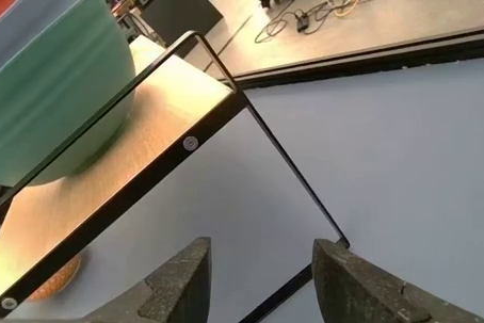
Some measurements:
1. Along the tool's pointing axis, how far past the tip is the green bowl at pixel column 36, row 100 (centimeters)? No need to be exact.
9 cm
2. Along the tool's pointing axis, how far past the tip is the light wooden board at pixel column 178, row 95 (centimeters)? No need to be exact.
14 cm
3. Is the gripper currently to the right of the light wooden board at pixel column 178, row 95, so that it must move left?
yep
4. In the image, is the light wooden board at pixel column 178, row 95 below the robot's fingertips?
nope
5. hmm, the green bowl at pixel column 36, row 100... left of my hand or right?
left
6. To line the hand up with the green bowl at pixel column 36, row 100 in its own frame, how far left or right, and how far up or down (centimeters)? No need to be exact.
12 cm left / 4 cm up
